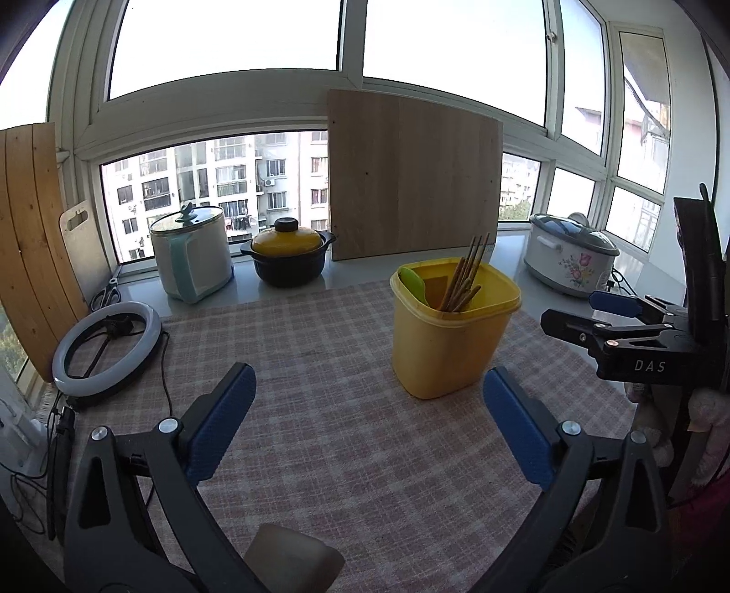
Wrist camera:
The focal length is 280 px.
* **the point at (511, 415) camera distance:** 8.4cm
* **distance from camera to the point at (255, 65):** 45.7cm
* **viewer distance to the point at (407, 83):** 63.2cm
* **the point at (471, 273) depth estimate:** 35.4cm
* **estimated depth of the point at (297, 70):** 48.2cm
